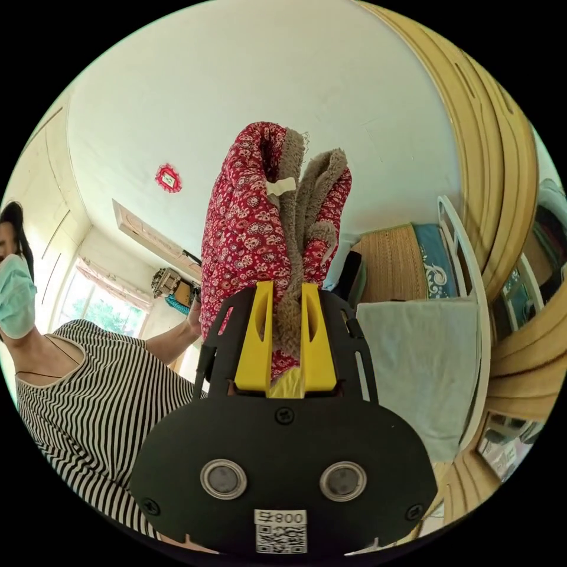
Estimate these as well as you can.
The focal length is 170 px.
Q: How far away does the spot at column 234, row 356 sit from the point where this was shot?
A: Approximately 6.8 cm
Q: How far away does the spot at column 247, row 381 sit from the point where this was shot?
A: Approximately 6.1 cm
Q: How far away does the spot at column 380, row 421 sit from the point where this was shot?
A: Approximately 4.1 cm
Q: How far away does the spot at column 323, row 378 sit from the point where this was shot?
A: Approximately 6.2 cm
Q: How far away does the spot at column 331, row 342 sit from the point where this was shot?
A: Approximately 7.6 cm
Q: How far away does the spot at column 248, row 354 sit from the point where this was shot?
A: Approximately 7.0 cm
